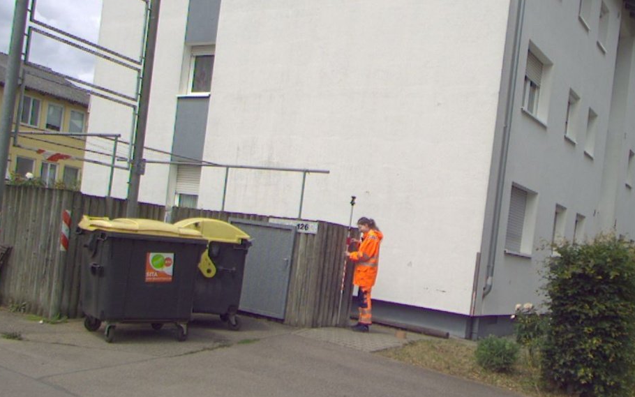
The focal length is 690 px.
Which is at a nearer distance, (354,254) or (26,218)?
(26,218)

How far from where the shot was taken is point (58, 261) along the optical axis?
888cm

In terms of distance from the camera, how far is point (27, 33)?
7.63 meters

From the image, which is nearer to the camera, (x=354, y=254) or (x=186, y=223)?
(x=186, y=223)

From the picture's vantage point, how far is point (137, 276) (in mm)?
7839

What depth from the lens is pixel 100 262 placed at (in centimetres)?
793

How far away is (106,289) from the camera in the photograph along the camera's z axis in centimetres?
779

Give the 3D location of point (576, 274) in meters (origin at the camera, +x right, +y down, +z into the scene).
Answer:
(2.82, 0.79, 7.26)

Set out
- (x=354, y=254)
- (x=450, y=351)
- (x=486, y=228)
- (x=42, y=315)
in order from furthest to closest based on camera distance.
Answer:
(x=486, y=228) > (x=354, y=254) > (x=450, y=351) > (x=42, y=315)

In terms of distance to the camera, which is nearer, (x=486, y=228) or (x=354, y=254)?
(x=354, y=254)

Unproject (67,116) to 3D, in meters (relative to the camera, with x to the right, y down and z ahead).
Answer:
(-14.91, -4.62, 43.41)

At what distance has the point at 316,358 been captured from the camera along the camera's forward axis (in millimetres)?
8274

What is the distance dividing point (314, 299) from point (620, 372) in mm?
4586

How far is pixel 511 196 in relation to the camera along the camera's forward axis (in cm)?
1316

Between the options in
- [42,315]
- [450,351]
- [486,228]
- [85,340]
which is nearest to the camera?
[85,340]

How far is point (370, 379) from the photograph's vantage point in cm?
747

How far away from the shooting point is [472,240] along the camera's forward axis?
12301 millimetres

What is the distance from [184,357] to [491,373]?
384 centimetres

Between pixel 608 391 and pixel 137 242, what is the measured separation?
215 inches

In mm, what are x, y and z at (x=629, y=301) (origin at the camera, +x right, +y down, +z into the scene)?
(3587, 1141, 7592)

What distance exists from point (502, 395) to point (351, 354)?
2149 millimetres

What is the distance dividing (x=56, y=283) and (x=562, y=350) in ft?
20.4

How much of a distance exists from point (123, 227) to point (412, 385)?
11.9ft
